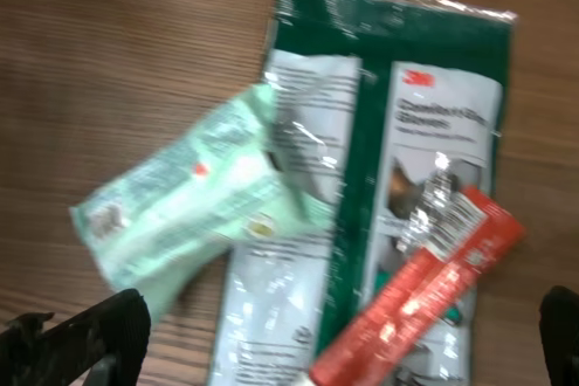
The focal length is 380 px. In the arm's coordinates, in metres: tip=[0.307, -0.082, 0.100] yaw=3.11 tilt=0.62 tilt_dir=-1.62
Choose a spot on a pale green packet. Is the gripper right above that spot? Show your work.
Pale green packet: at (204, 199)
Going straight down, the gripper lands at: (341, 272)
Gap right in the image: about -0.064 m
Gap up in the image: about 0.035 m
Image right, in the arm's axes = (cos(yaw), sin(yaw)) = (cos(3.11), sin(3.11)) = (-1.000, 0.032)
Image up, in the arm's axes = (-sin(yaw), cos(yaw)) = (-0.032, -1.000)
Move = gap right * image right + gap up * image up = -0.064 * (-1.000, 0.032) + 0.035 * (-0.032, -1.000) = (0.063, -0.037) m
Goal = tip + move = (0.307, -0.082) + (0.063, -0.037) = (0.370, -0.119) m
Length of the move = sqrt(0.063^2 + (-0.037)^2) = 0.073 m
Lined up (within 0.02 m)? 0.073 >= 0.02, so no
